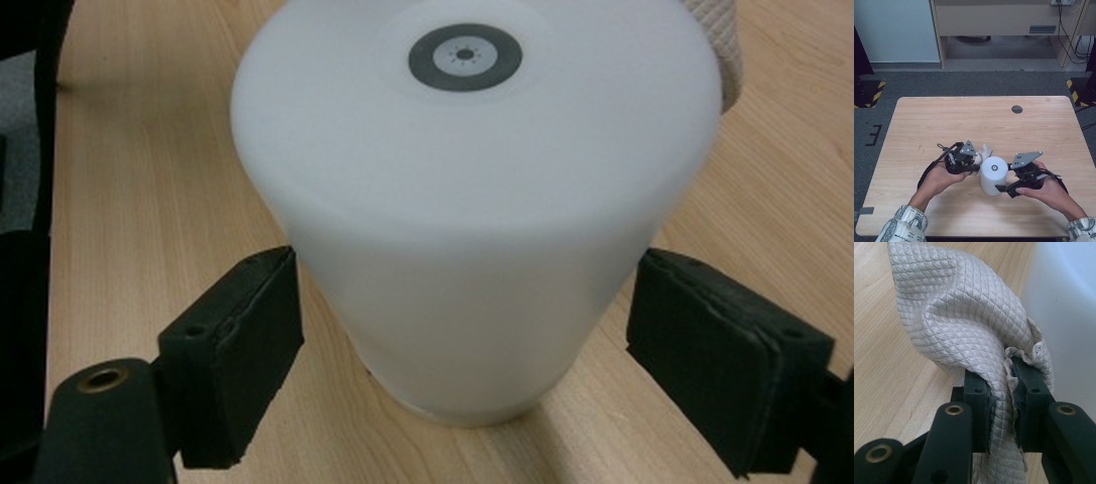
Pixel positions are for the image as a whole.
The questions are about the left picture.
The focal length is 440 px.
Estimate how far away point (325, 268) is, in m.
0.08
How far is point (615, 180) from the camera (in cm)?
6.0
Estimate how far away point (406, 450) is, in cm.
15.1
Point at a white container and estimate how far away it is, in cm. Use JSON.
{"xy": [474, 202], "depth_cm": 6.0}
